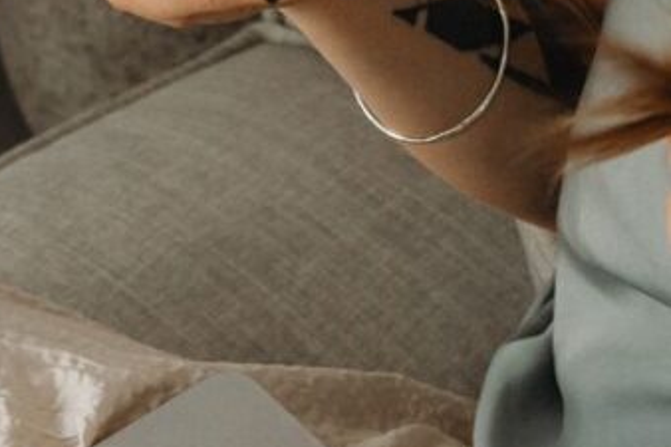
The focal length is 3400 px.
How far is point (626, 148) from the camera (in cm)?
104.3
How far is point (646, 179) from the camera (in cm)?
105.6
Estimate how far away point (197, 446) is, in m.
1.130
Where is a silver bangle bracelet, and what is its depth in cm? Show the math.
Position in the image: (469, 116)
Edges: (402, 140), (509, 16)
Span in pixels = √((509 − 402)² + (140 − 16)²) = 164 px
Actual span ≈ 5.6 cm
Distance from the camera = focal length × actual span ÷ span in pixels = 3400 × 5.6 ÷ 164 = 116.1 cm
